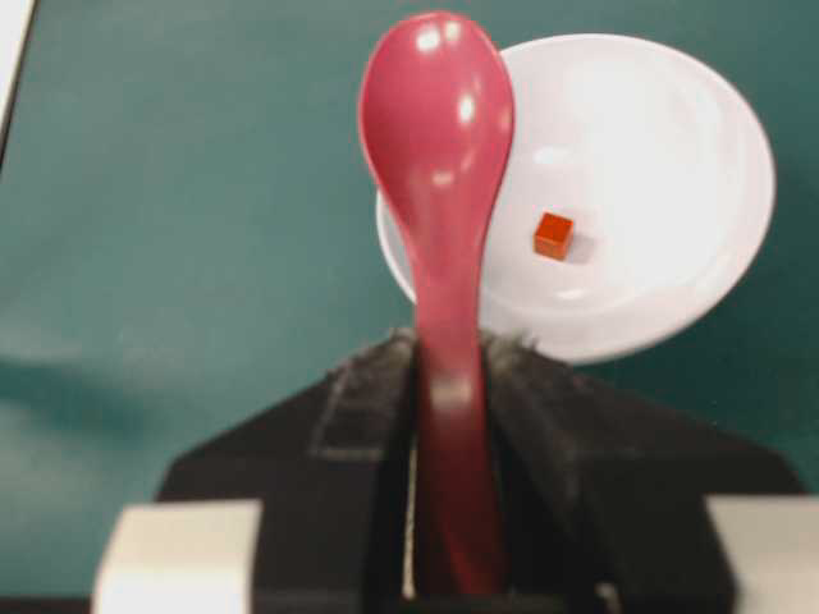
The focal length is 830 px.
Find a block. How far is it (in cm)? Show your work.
Position in the image: (553, 236)
Opposite edges: (546, 256), (560, 216)
Size in pixels = sqrt((560 - 546)**2 + (256 - 216)**2) = 42 px
Physical size ~ 1.8 cm
Depth = focal length * physical size / size in pixels = 830 * 1.8 / 42 = 35.6 cm
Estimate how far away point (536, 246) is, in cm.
35.2
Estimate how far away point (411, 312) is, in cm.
37.4
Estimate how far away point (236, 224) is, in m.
0.418
